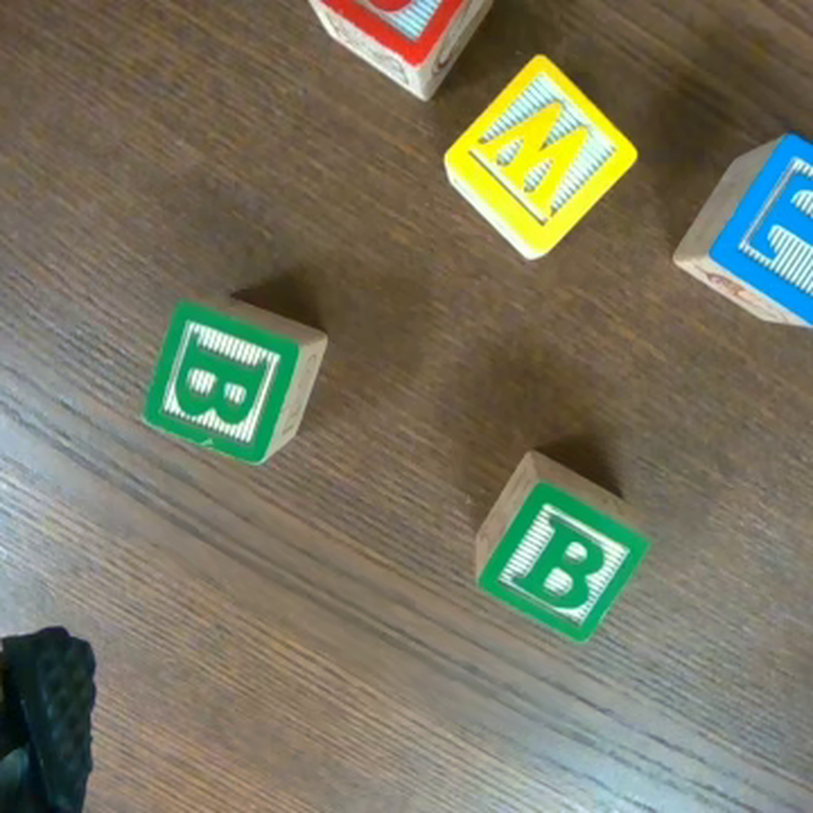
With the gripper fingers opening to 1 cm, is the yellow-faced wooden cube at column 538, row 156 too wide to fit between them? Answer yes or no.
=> Yes.
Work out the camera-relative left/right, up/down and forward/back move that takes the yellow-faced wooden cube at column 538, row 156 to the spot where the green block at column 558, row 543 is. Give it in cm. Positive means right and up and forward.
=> [0.6, -8.3, 1.3]
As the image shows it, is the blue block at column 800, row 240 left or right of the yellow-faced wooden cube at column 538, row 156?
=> right
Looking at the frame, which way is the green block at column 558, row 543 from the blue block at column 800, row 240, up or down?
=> down
